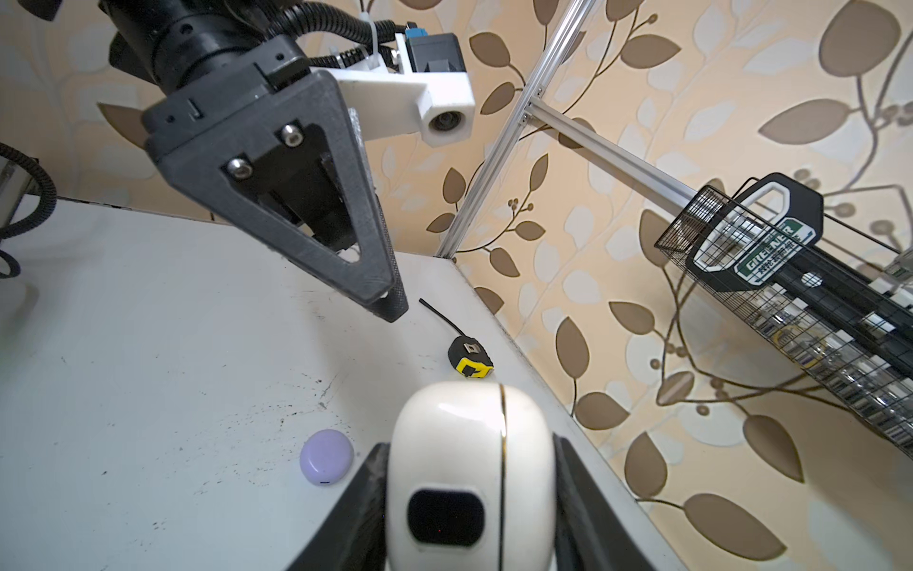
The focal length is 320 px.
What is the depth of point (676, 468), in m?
0.53
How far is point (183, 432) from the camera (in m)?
0.29
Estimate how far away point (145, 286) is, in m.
0.38
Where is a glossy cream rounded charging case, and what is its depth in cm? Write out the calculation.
Pixel: (469, 445)
Opposite edges: (387, 474), (556, 474)
Size in pixels = 556 - 387 = 169 px
Real size ~ 4.3 cm
Distance = focal length * real size / size in pixels = 320 * 4.3 / 169 = 8.1 cm
